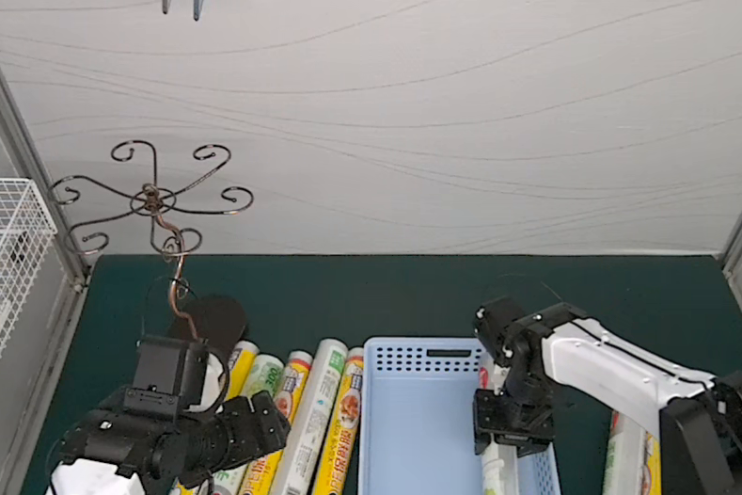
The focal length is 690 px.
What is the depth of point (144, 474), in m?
0.541
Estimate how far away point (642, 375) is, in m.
0.617
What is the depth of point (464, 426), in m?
1.013
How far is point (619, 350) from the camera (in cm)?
65.8
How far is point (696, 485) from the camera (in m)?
0.548
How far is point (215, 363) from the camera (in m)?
0.663
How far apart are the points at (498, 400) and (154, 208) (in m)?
0.493
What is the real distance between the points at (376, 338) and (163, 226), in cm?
33.6
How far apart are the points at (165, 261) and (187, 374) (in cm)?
34.4
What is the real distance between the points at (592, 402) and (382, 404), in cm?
41.7
